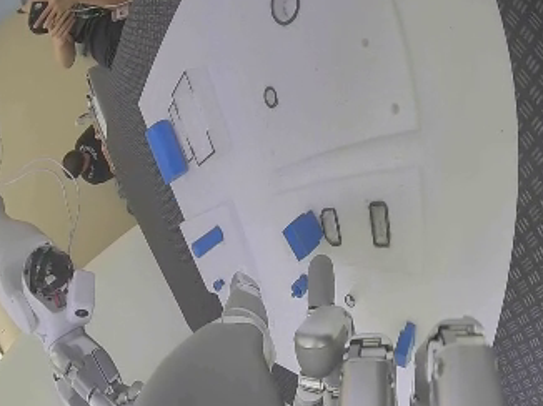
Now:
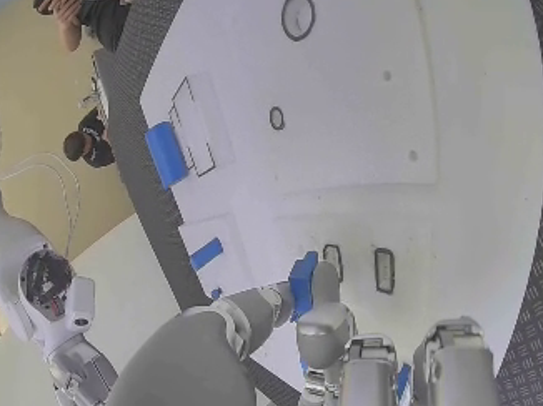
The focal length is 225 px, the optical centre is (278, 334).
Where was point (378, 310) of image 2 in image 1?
[377, 268]
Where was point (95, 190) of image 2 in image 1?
[95, 205]
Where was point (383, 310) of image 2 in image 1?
[381, 267]
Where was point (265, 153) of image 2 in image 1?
[261, 132]
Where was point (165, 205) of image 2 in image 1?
[166, 204]
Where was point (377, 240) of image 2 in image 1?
[370, 194]
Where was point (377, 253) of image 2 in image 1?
[371, 208]
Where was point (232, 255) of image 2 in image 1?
[232, 240]
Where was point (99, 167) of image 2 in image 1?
[97, 183]
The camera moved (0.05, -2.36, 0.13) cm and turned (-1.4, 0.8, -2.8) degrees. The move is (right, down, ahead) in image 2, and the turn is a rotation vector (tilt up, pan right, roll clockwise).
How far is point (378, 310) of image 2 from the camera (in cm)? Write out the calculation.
In image 1: (377, 268)
Lens distortion: too large to triangulate
Depth by eye ≈ 13.8 cm
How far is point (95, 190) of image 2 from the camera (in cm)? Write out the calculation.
In image 1: (95, 205)
Lens distortion: too large to triangulate
Depth by eye ≈ 149.5 cm
